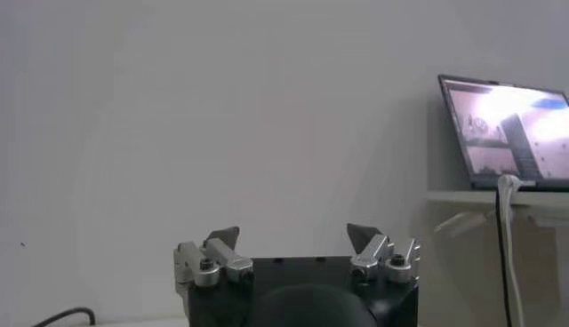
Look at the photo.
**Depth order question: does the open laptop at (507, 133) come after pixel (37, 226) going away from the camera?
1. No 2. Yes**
2

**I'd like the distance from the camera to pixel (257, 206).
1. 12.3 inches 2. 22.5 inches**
2

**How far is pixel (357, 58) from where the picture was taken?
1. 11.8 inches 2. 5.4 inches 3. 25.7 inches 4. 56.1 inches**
3

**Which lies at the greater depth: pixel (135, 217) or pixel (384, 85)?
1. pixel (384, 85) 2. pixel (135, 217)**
1

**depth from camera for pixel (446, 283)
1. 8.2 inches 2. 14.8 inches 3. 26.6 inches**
3

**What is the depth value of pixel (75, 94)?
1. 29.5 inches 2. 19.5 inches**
2

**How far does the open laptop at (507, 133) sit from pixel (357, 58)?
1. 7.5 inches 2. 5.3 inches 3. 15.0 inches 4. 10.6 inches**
3

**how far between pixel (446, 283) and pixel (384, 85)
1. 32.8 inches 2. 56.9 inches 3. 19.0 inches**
3

